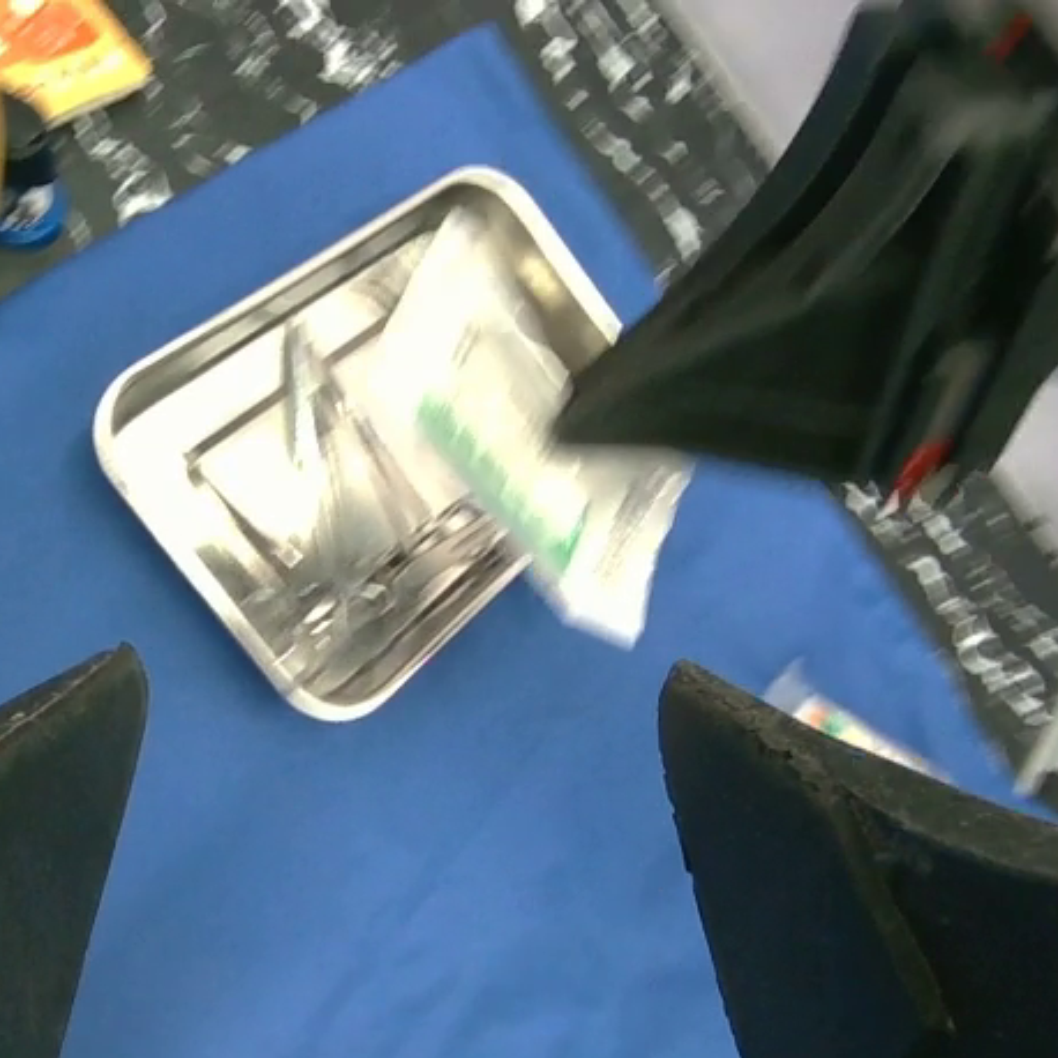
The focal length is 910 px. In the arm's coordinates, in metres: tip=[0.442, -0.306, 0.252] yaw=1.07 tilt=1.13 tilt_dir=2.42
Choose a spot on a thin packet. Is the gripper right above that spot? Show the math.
Thin packet: pixel (477, 386)
Going straight down, the gripper lands at: (155, 721)
Offset right in the image ≈ 0.043 m
Offset up in the image ≈ 0.077 m
Image right, in the arm's axes = (cos(yaw), sin(yaw)) = (cos(1.07), sin(1.07)) = (0.480, 0.877)
Image up, in the arm's axes = (-sin(yaw), cos(yaw)) = (-0.877, 0.480)
Move = offset right · image right + offset up · image up = 0.043 · (0.480, 0.877) + 0.077 · (-0.877, 0.480) = (-0.047, 0.075) m
Goal = tip + move = (0.442, -0.306) + (-0.047, 0.075) = (0.395, -0.231) m
Distance to move = √((-0.047)² + 0.075²) = 0.089 m
Lined up (within 0.02 m)? 0.089 ≥ 0.02, so no
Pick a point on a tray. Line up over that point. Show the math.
Tray: pixel (195, 426)
Going straight down, the gripper lands at: (155, 721)
Offset right in the image ≈ 0.009 m
Offset up in the image ≈ 0.125 m
Image right, in the arm's axes = (cos(yaw), sin(yaw)) = (cos(1.07), sin(1.07)) = (0.480, 0.877)
Image up, in the arm's axes = (-sin(yaw), cos(yaw)) = (-0.877, 0.480)
Move = offset right · image right + offset up · image up = 0.009 · (0.480, 0.877) + 0.125 · (-0.877, 0.480) = (-0.105, 0.068) m
Goal = tip + move = (0.442, -0.306) + (-0.105, 0.068) = (0.337, -0.238) m
Distance to move = √((-0.105)² + 0.068²) = 0.125 m
Lined up before moving (within 0.02 m)? 0.125 ≥ 0.02, so no
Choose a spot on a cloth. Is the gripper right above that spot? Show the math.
Cloth: pixel (426, 902)
Going straight down, the gripper lands at: (155, 721)
Offset right in the image ≈ 0.118 m
Offset up in the image ≈ -0.073 m
Image right, in the arm's axes = (cos(yaw), sin(yaw)) = (cos(1.07), sin(1.07)) = (0.480, 0.877)
Image up, in the arm's axes = (-sin(yaw), cos(yaw)) = (-0.877, 0.480)
Move = offset right · image right + offset up · image up = 0.118 · (0.480, 0.877) + (-0.073) · (-0.877, 0.480) = (0.121, 0.068) m
Goal = tip + move = (0.442, -0.306) + (0.121, 0.068) = (0.563, -0.238) m
Distance to move = √(0.121² + 0.068²) = 0.139 m
Lined up (within 0.02 m)? 0.139 ≥ 0.02, so no
